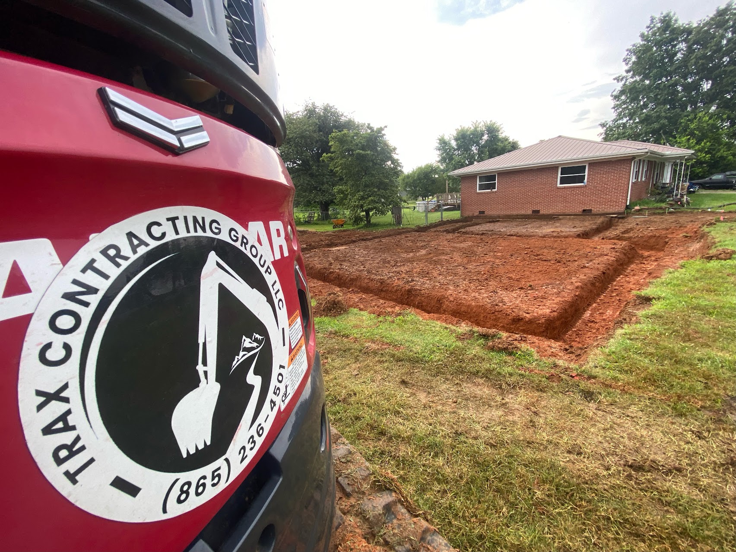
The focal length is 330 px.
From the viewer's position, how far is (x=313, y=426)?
1.10m

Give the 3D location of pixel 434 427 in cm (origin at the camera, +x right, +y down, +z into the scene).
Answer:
(49, 111, 243)

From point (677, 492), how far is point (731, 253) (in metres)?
7.04

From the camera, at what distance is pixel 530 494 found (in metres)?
1.88

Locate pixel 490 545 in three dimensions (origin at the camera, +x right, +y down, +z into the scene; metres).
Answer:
(0.61, 1.34, 1.66)

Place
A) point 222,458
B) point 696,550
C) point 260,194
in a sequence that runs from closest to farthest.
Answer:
point 222,458 < point 260,194 < point 696,550

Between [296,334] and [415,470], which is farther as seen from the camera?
[415,470]

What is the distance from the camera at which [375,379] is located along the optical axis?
10.5 feet

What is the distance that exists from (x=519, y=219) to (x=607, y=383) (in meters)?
16.0

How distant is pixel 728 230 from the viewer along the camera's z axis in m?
8.80

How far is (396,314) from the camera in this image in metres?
5.04

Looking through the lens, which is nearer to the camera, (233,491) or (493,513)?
(233,491)

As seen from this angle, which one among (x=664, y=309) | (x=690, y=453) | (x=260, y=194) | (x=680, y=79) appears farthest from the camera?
(x=680, y=79)

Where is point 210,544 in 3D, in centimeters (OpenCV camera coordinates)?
(-31, 54, 67)

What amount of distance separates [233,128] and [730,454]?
325cm

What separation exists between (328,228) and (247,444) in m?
20.7

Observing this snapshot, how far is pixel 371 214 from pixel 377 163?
2.89 metres

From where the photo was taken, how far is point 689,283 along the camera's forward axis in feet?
17.2

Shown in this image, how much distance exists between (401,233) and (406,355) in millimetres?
11799

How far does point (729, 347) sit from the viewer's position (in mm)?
3213

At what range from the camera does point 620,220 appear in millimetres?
14219

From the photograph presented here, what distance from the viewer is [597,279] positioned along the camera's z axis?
5844 mm

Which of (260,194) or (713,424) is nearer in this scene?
(260,194)
